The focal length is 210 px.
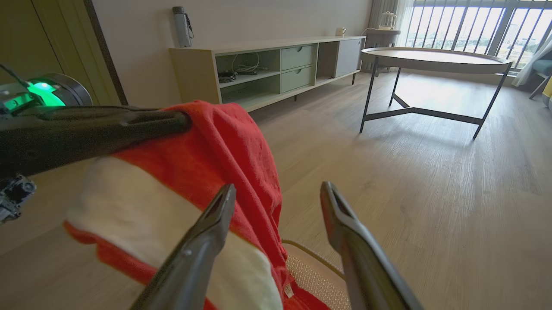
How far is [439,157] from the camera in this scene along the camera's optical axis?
1133 millimetres

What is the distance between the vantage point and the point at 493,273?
1.937 ft

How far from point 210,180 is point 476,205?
1.111m

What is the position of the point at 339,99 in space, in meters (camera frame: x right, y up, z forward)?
(0.615, 0.529, 2.060)

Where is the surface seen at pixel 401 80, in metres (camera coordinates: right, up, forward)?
(1.607, 0.954, 2.720)

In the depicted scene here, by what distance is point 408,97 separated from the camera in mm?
2078

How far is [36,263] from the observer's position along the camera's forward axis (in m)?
0.655

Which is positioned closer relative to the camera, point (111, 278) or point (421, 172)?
point (111, 278)

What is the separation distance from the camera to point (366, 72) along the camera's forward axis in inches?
124.74

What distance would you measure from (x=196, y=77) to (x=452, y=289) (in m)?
1.410

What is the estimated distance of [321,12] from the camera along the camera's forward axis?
2.281 meters

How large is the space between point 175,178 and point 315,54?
1.825m

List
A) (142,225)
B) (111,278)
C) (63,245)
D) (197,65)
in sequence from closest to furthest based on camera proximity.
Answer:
(142,225), (111,278), (63,245), (197,65)

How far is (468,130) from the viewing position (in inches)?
55.56

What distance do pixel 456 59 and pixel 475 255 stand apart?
94.1cm

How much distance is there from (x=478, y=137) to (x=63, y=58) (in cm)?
244.9

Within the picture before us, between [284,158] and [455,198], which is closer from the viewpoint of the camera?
[455,198]

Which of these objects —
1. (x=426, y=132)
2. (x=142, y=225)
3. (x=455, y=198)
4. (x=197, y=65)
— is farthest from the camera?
(x=426, y=132)

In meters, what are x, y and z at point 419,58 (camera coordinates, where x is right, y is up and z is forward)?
(0.736, 0.493, 1.081)

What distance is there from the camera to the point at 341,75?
215.2cm

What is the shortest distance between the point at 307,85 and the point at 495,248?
1.512m

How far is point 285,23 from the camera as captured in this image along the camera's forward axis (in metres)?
1.949
